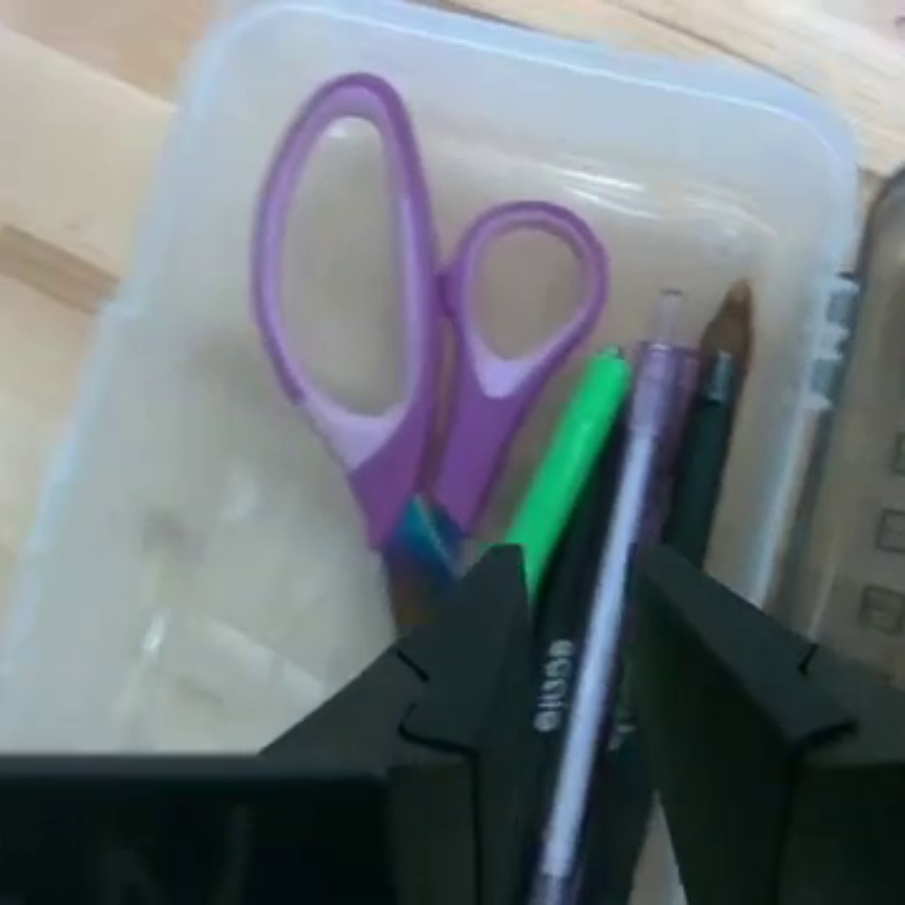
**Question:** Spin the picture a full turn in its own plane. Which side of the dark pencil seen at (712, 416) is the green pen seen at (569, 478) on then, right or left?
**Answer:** left

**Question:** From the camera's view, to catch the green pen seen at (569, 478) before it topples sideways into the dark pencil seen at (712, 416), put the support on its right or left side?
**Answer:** right

